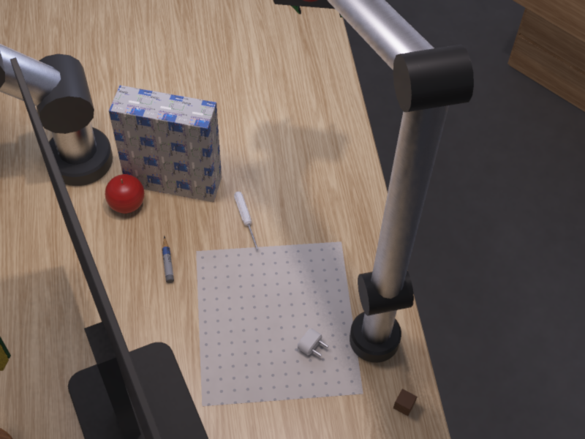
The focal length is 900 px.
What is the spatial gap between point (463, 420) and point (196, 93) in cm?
107.1

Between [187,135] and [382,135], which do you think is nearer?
[187,135]

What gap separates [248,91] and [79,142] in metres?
0.361

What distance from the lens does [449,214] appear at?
2.571m

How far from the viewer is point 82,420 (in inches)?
53.82

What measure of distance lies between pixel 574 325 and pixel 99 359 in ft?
5.240

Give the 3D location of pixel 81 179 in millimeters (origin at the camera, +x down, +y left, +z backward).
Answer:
(-71, 373, -1601)

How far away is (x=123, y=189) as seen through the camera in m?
1.543

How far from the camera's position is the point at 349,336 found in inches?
57.09

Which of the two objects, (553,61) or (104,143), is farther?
(553,61)

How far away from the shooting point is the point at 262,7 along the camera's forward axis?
1883mm

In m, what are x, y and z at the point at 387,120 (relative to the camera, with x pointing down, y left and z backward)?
(-0.302, -0.289, -2.759)

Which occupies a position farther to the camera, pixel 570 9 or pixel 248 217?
pixel 570 9

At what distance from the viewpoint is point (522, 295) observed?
243.0 centimetres

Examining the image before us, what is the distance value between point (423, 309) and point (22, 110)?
118.7 centimetres

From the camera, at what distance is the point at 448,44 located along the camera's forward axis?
2942 millimetres

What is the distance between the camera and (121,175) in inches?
61.60

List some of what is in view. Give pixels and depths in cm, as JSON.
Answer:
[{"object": "marker", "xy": [167, 262], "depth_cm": 152.0}, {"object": "screwdriver", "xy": [244, 213], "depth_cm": 157.7}]
